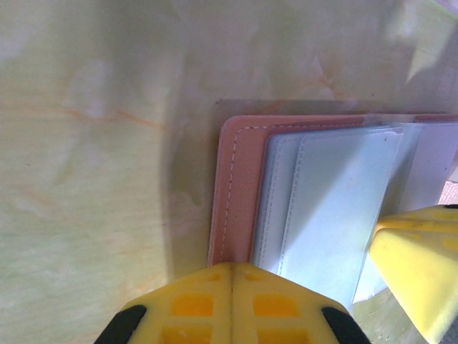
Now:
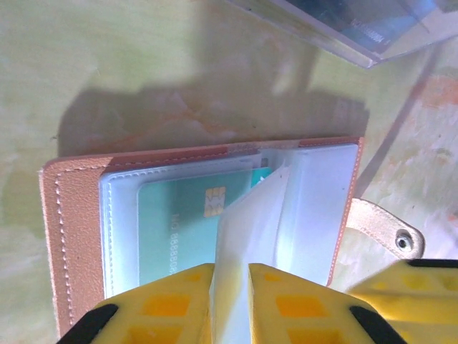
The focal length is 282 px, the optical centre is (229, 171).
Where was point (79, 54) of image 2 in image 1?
[245, 15]
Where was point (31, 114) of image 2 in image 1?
[202, 78]
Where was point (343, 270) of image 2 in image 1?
hidden
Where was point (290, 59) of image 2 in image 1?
[413, 22]
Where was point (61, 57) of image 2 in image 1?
[231, 19]
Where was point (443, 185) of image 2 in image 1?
out of view
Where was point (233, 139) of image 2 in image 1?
[355, 108]
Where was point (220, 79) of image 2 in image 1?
[352, 43]
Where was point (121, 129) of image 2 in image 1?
[269, 95]
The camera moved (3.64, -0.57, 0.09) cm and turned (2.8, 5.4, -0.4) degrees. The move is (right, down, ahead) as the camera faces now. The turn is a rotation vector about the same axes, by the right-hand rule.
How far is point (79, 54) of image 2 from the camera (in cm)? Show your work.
In image 1: (245, 15)
Lens distortion: small
With the camera's turn undone = (245, 15) rotated by (-2.8, -5.4, 0.4) degrees = (219, 33)
Disparity in x = 219 - 79 = 140 px
Pixels from centre = 219 - 229 = -10 px
Depth = (focal length × move right - pixels from centre × move ahead) / disparity = (282 × 3.64 - (-10) × 0.09) / 140 = (1026.48 - (-0.9)) / 140 = 1027.38 / 140 = 7.3 cm
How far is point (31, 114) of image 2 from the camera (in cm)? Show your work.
In image 1: (202, 78)
Lens distortion: small
With the camera's turn undone = (202, 78) rotated by (-2.8, -5.4, 0.4) degrees = (176, 92)
Disparity in x = 176 - 31 = 145 px
Pixels from centre = 176 - 229 = -53 px
Depth = (focal length × move right - pixels from centre × move ahead) / disparity = (282 × 3.64 - (-53) × 0.09) / 145 = (1026.48 - (-4.77)) / 145 = 1031.25 / 145 = 7.1 cm
